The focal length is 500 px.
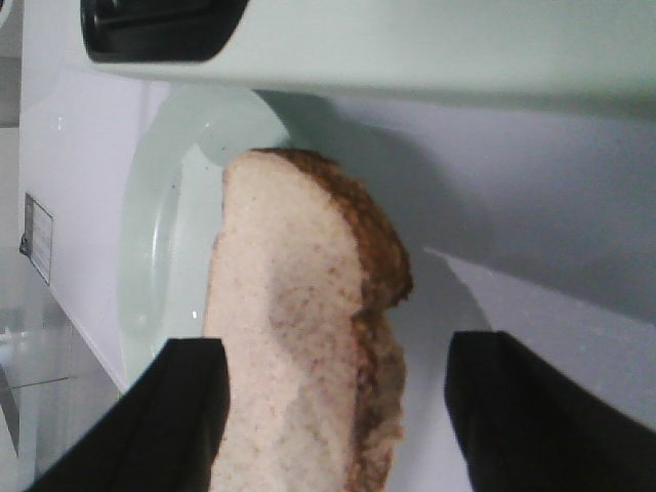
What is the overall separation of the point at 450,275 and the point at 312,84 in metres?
0.07

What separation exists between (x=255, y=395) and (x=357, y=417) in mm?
47

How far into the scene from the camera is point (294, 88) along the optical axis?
4.51 inches

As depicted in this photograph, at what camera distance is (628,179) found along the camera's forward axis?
108 mm

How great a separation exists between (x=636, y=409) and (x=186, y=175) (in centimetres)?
21.1

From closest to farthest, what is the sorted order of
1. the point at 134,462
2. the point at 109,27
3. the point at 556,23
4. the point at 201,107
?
the point at 556,23 → the point at 134,462 → the point at 109,27 → the point at 201,107

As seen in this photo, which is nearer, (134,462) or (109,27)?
(134,462)

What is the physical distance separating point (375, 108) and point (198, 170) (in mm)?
115

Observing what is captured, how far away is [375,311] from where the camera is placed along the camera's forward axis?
11.5cm

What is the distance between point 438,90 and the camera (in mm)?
78

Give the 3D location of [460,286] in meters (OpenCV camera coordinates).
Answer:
(0.037, 0.014, 0.139)

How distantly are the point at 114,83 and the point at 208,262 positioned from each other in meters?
0.18

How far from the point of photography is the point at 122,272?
0.28m

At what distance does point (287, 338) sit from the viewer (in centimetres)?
13.9

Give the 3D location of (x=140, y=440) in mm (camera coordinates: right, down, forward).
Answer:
(-32, 35, 87)

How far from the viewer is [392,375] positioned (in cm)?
11.5

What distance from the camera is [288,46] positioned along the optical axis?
0.340 ft

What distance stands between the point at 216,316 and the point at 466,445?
0.10 meters

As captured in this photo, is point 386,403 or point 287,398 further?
point 287,398

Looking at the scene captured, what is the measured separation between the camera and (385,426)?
0.377 feet

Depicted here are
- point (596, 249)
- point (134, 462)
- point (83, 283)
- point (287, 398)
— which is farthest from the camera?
point (83, 283)

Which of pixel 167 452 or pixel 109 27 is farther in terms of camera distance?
pixel 109 27

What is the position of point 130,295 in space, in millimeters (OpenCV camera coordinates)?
(-108, 34, 281)
